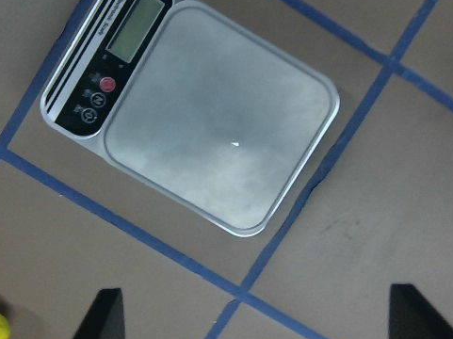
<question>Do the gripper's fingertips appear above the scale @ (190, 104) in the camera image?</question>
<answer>No.</answer>
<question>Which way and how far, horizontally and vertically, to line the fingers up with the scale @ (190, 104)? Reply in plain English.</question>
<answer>For the TCP to aim directly at the scale @ (190, 104), the required in-plane correction is 1.3 inches to the left and 2.6 inches up.</answer>
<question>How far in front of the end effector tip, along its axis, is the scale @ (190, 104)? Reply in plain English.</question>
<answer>The gripper's remaining advance to be level with the scale @ (190, 104) is 7.0 inches.</answer>
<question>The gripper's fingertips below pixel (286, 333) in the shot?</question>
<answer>No.</answer>
